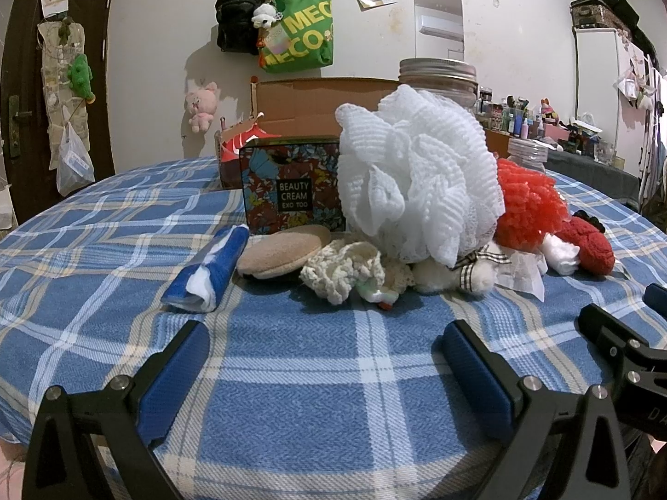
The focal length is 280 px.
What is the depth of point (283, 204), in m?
0.18
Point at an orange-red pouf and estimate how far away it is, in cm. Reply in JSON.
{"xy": [527, 209], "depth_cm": 13.7}
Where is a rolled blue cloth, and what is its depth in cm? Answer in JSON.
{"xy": [210, 271], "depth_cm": 12.7}
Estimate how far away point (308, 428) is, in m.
0.07
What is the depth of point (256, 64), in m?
1.17
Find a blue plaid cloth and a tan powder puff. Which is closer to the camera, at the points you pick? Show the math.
Blue plaid cloth: pixel (307, 384), depth ≈ 9.1 cm
Tan powder puff: pixel (279, 253), depth ≈ 13.9 cm
Comparison: 9.1 < 13.9
Answer: blue plaid cloth
